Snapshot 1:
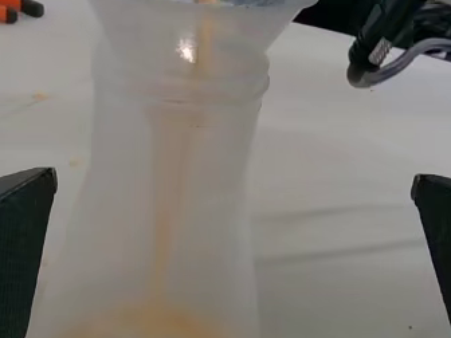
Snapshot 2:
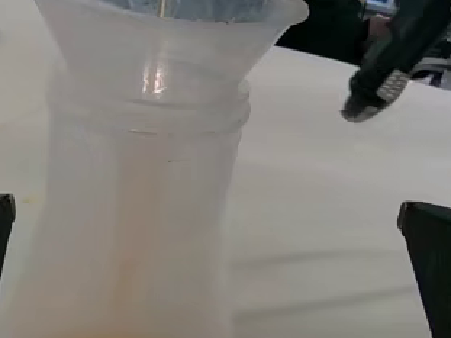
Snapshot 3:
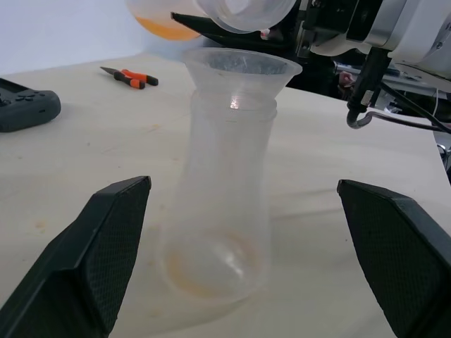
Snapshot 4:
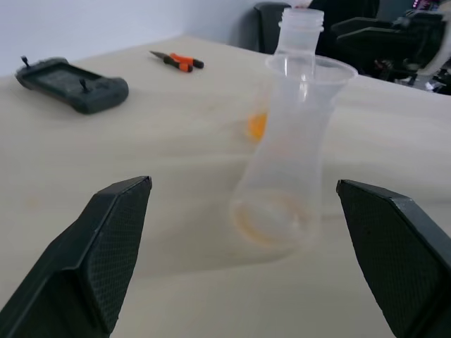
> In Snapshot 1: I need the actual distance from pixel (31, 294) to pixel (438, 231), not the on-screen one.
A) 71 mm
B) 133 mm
A)
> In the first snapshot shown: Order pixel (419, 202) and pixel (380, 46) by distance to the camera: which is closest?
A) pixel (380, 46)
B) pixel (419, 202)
B)
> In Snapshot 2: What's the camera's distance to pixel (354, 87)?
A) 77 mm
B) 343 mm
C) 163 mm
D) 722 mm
C)
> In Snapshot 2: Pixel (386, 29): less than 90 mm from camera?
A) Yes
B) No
B)
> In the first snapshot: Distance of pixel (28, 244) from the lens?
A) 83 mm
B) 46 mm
A)
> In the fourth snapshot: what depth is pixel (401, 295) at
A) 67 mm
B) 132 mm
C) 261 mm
A)
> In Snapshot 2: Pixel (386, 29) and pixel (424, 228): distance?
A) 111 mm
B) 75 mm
B)
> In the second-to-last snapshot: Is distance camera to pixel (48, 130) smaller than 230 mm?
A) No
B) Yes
A)
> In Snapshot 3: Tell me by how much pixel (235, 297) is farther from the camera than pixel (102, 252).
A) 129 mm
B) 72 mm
A)
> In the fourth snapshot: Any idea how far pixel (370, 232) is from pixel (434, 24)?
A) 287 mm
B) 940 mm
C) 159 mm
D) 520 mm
A)
